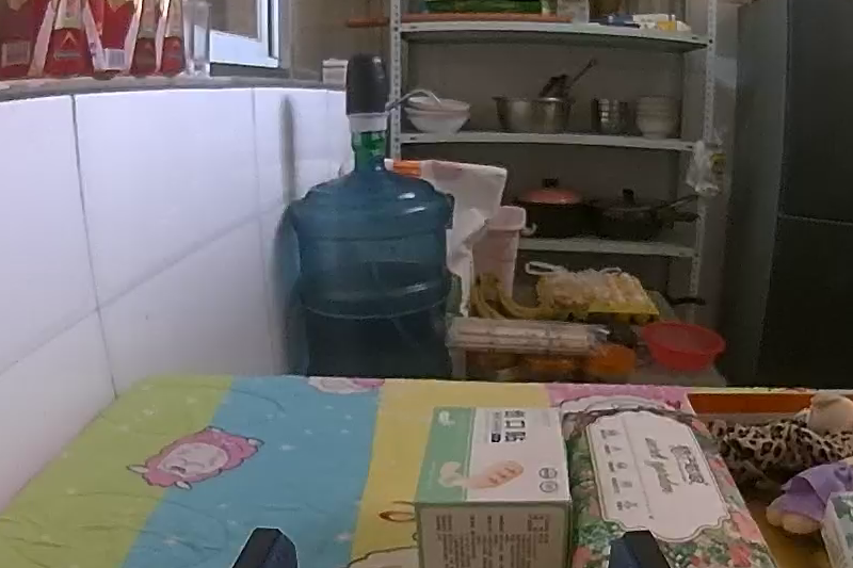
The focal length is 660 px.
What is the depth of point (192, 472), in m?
0.401
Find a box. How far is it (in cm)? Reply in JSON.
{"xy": [491, 490], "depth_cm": 26.8}
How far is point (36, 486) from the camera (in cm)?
37.6
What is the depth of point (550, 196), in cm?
206.6
